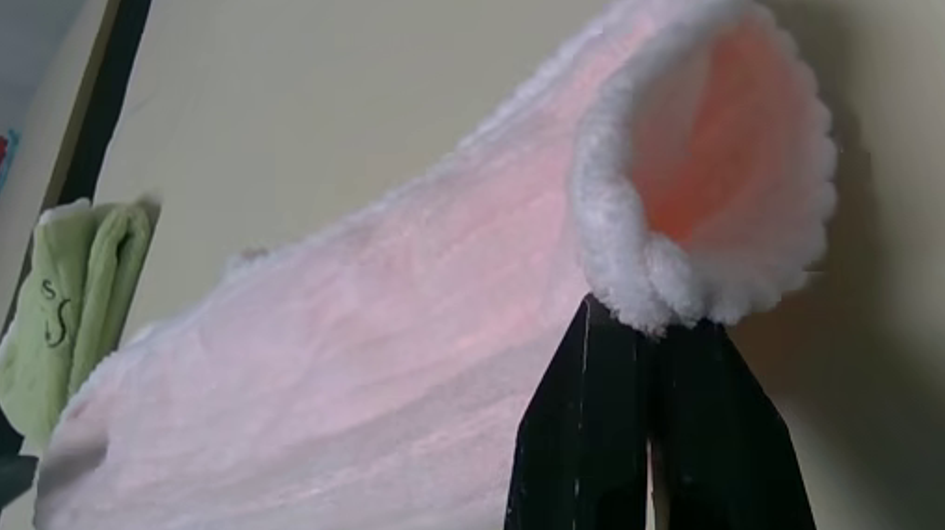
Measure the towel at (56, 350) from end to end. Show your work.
Actual span ≈ 17.2 cm
Opposite edges: (28, 440), (101, 206)
Span in pixels = √((101 - 28)² + (440 - 206)²) = 245 px
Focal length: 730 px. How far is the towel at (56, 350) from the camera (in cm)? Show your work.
Depth = focal length × actual span / span in pixels = 730 × 17.2 / 245 = 51.2 cm
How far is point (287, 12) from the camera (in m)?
0.446
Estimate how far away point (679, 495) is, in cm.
8.2
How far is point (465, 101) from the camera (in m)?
0.248
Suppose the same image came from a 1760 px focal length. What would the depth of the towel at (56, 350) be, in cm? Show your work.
Depth = focal length × actual span / span in pixels = 1760 × 17.2 / 245 = 123.6 cm
